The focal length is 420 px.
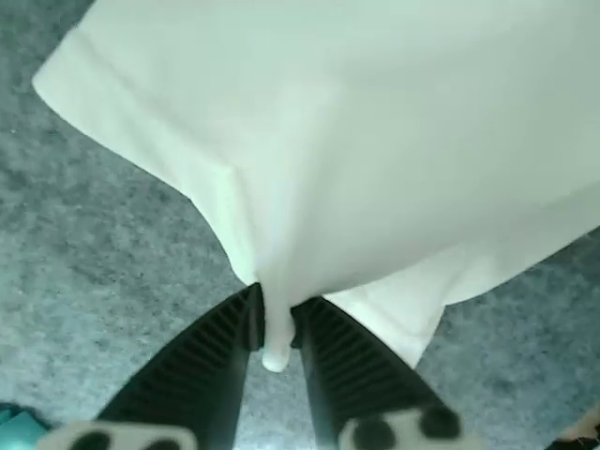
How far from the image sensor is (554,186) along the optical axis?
0.15 m

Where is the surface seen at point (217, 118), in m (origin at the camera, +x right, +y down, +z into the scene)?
(-0.025, -0.033, 0.130)

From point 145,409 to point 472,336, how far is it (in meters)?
0.15

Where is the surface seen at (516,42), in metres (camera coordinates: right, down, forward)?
(0.066, -0.056, 0.129)

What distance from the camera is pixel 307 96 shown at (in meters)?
0.13

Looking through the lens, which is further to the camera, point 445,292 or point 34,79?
point 445,292

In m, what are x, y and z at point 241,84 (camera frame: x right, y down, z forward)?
(-0.017, -0.042, 0.127)

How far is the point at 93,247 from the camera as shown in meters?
0.15

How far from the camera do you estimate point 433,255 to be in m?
0.15

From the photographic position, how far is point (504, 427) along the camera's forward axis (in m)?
0.22

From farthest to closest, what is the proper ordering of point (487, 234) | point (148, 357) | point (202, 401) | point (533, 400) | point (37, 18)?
point (533, 400) → point (148, 357) → point (487, 234) → point (37, 18) → point (202, 401)

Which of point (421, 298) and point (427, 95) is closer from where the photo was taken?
point (427, 95)

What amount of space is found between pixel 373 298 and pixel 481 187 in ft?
0.18

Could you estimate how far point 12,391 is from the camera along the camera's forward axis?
17.9cm

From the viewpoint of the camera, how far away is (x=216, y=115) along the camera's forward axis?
0.424 feet

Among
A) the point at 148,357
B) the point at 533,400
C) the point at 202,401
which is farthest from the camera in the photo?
the point at 533,400

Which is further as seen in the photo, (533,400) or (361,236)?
(533,400)

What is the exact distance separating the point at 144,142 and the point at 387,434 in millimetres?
105

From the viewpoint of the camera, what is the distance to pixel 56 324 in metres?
0.17

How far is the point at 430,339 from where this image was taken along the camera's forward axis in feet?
0.61

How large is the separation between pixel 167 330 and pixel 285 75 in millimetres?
109

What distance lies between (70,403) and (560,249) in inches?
8.53

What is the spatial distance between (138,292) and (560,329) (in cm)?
18.5
